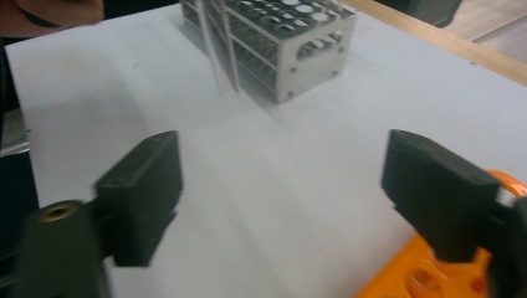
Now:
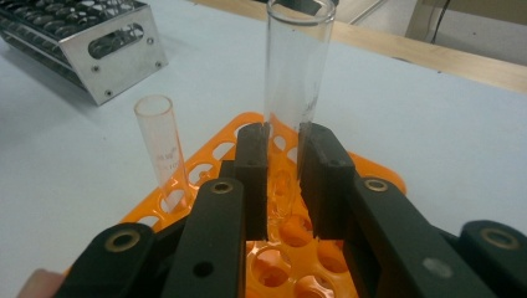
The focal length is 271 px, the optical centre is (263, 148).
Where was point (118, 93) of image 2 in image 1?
[296, 95]
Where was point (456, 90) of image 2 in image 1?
out of view
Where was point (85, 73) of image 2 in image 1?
[284, 73]
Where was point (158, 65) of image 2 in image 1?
[334, 73]
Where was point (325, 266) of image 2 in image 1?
out of view
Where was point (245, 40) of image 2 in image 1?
[421, 65]
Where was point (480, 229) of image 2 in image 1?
on the gripper
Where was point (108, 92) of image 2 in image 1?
[290, 93]
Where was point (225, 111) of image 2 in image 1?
hidden
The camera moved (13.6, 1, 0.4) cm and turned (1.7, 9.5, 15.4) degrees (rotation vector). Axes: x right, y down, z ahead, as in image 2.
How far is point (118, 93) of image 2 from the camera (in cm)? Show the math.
In image 1: (296, 95)
Lens distortion: small
With the camera's turn undone = (296, 95) rotated by (-1.7, -9.5, -15.4) degrees = (237, 103)
Shift in x = 237 - 118 = 119 px
Pixels from centre = 237 - 263 = -26 px
Depth = (focal length * move right - pixels from centre * move ahead) / shift = (271 * 13.6 - (-26) * 0.4) / 119 = (3685.6 - (-10.4)) / 119 = 3696 / 119 = 31.1 cm
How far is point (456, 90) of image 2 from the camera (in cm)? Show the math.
In image 1: out of view, so can't triangulate
Depth: about 28.2 cm
